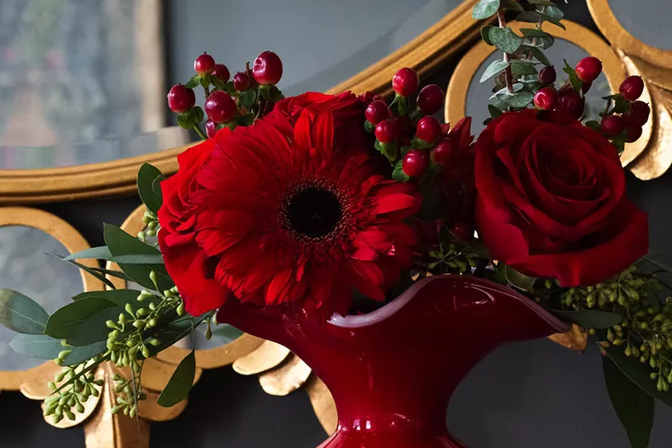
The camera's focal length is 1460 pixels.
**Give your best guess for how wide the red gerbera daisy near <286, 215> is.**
The true width of the red gerbera daisy near <286, 215> is 10.2 cm.

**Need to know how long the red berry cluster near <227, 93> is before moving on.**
The estimate for the length of the red berry cluster near <227, 93> is 4.9 cm.

